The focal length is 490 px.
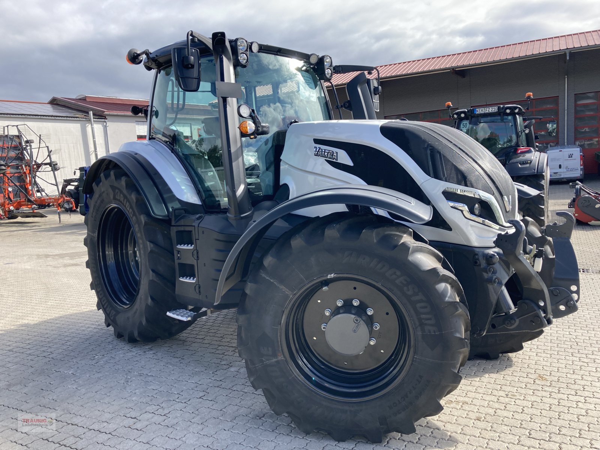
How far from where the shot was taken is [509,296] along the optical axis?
3.21 meters

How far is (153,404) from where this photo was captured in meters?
3.29

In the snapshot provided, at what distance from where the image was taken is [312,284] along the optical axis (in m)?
2.76

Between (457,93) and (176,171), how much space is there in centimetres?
2061

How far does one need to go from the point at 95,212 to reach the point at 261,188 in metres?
1.91

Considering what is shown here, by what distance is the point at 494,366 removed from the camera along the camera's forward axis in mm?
3637

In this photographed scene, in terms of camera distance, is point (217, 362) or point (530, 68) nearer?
point (217, 362)

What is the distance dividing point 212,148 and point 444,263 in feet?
6.64

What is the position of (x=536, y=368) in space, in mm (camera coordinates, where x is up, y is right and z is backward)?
(-1044, 1714, -3572)

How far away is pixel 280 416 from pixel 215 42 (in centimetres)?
247

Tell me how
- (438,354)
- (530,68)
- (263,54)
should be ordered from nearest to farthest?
(438,354), (263,54), (530,68)

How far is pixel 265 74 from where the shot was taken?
376 cm

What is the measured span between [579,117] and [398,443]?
21700 millimetres

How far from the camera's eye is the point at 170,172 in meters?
3.95

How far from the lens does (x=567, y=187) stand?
59.5ft

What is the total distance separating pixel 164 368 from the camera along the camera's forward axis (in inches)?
154

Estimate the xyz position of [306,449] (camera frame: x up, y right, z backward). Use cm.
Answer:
(-121, 4, -264)

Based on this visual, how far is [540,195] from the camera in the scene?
5.94 metres

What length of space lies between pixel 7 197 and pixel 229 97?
16742 mm

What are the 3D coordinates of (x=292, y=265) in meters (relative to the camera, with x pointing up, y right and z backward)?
(-0.23, -0.04, -2.75)

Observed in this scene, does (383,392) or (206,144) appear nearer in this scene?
(383,392)

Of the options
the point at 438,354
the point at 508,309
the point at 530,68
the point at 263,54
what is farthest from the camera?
the point at 530,68

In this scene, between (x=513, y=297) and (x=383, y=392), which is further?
(x=513, y=297)
